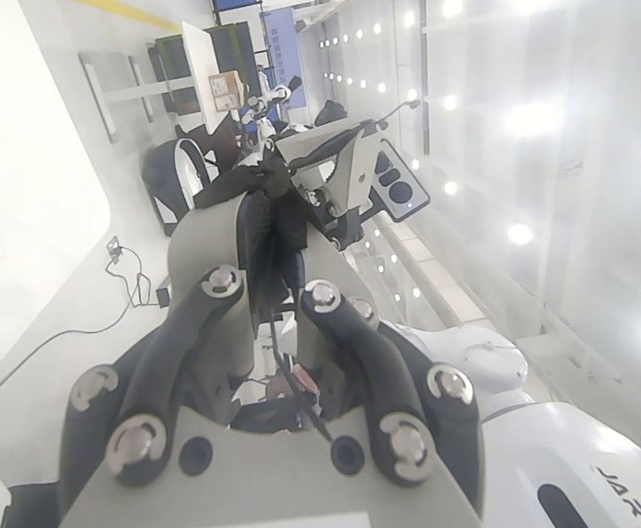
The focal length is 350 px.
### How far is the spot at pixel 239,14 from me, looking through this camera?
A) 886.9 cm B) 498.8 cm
B

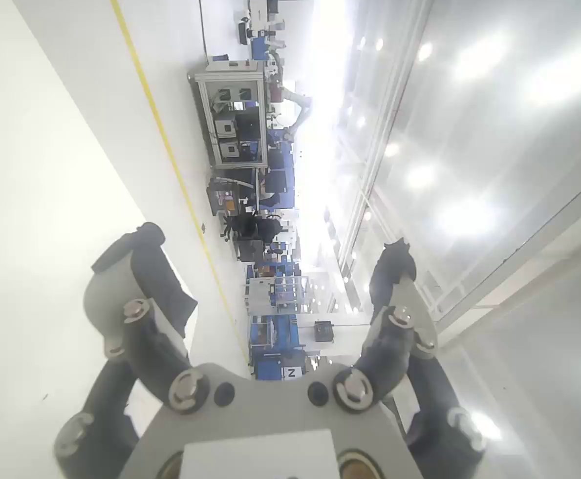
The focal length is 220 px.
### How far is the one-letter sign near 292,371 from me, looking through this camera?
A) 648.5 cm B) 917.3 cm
A

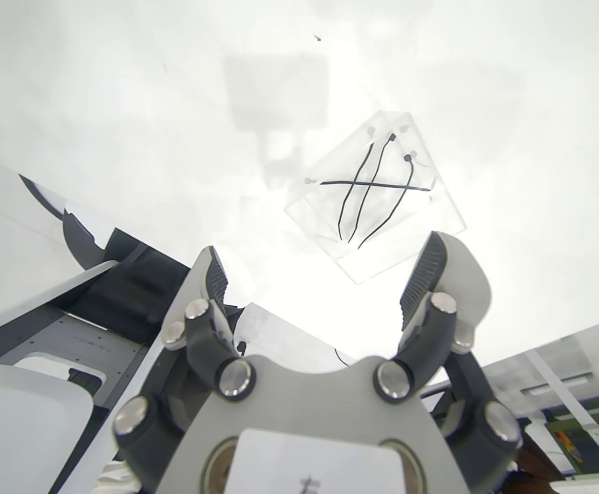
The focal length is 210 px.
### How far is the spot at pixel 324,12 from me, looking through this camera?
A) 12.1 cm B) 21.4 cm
A

